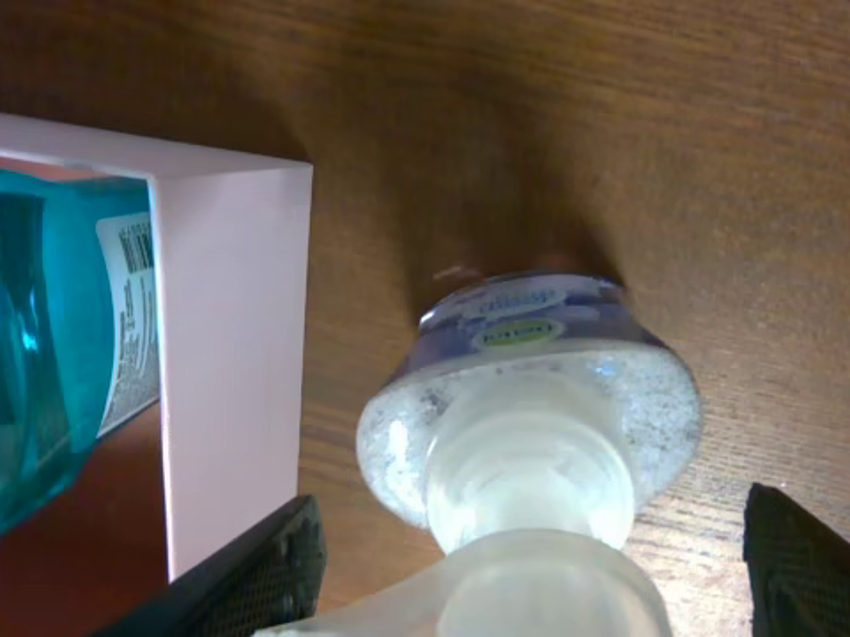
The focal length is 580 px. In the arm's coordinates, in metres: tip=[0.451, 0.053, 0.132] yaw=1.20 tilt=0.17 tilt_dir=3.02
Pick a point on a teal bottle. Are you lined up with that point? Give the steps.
Teal bottle: at (54, 344)
Where the gripper would land: (515, 469)
Error right in the image ≈ -0.099 m
Error up in the image ≈ 0.022 m
Image right, in the arm's axes = (cos(yaw), sin(yaw)) = (cos(1.20), sin(1.20)) = (0.362, 0.932)
Image up, in the arm's axes = (-sin(yaw), cos(yaw)) = (-0.932, 0.362)
Move = error right × image right + error up × image up = -0.099 × (0.362, 0.932) + 0.022 × (-0.932, 0.362) = (-0.056, -0.084) m
Goal = tip + move = (0.451, 0.053) + (-0.056, -0.084) = (0.395, -0.031) m
Distance to move = √((-0.056)² + (-0.084)²) = 0.101 m
Lined up (within 0.02 m)? 0.101 ≥ 0.02, so no
